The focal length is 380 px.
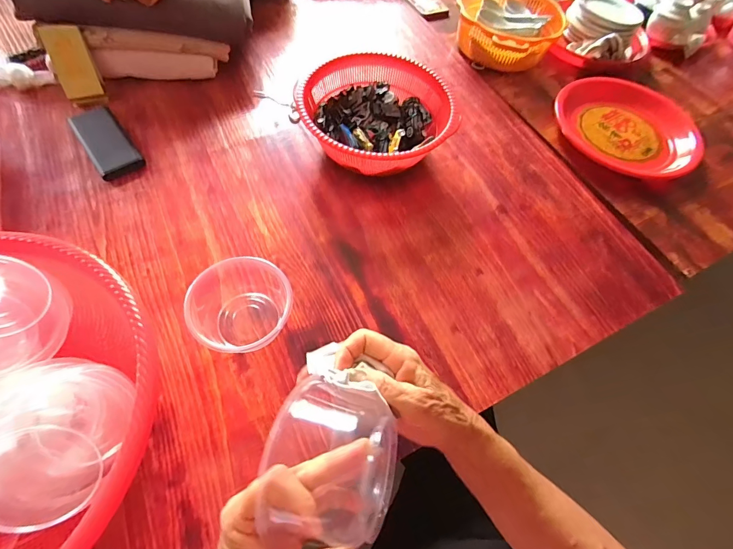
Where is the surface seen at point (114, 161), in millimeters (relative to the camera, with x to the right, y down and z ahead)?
(-377, -169, 563)

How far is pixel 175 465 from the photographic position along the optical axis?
1.284 ft

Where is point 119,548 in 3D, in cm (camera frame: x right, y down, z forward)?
(-23.4, 26.0, 35.5)

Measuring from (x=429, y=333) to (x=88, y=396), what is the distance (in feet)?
1.207

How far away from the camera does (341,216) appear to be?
56.1 centimetres

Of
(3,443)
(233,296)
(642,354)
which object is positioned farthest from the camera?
(642,354)

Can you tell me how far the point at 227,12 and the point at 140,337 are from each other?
574mm

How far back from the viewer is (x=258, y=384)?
0.436 meters

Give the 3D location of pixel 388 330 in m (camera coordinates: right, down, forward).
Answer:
(0.028, 0.073, 0.488)

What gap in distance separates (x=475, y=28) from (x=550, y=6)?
0.643 feet

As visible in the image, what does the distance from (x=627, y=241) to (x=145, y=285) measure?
0.701 m

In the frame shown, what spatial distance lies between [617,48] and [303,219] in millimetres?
740

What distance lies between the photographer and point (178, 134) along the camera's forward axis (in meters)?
0.617

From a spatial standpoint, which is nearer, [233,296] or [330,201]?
[233,296]

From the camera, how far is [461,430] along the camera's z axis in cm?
29.9

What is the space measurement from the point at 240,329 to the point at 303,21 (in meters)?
0.715

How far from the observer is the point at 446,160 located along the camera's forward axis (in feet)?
2.074

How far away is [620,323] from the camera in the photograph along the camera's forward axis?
519 millimetres

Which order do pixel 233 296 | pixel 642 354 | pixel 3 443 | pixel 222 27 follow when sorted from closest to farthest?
pixel 3 443 < pixel 233 296 < pixel 222 27 < pixel 642 354

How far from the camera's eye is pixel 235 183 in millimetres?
576

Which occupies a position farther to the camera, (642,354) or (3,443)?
(642,354)

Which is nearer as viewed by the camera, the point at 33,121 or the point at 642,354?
the point at 33,121

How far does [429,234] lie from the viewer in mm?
559
